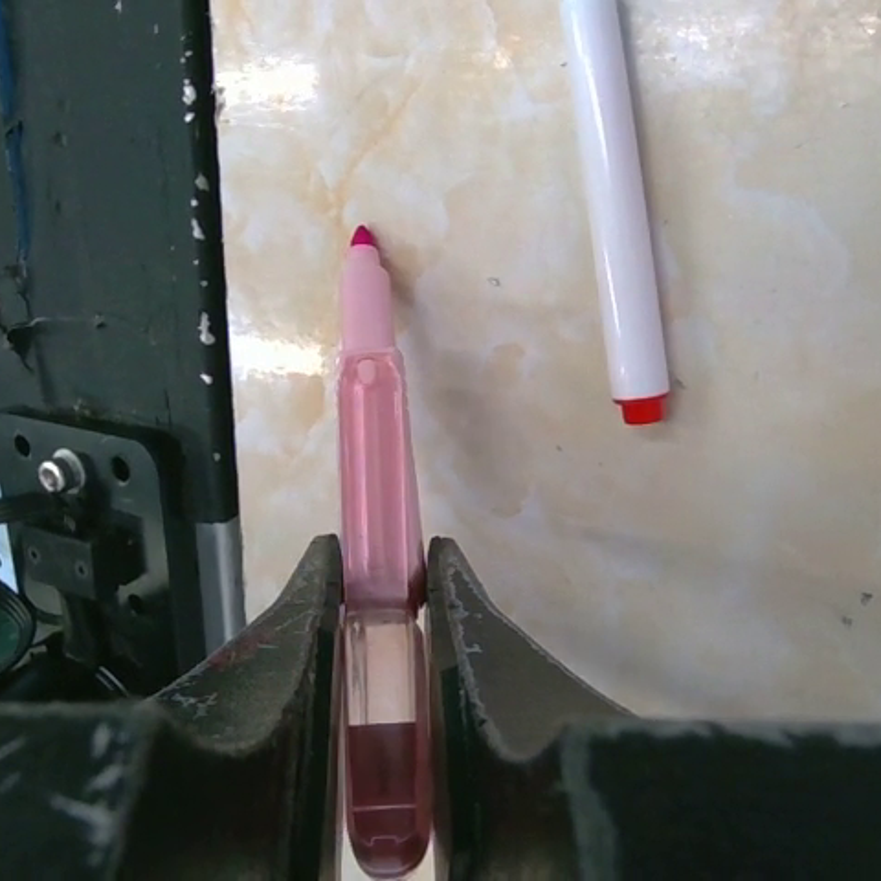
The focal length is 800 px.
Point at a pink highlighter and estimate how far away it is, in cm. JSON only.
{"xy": [382, 536], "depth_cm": 12.8}
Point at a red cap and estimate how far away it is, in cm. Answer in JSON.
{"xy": [648, 408], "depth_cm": 13.9}
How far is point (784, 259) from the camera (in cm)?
12.8
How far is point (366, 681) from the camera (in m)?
0.12
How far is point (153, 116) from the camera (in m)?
0.18
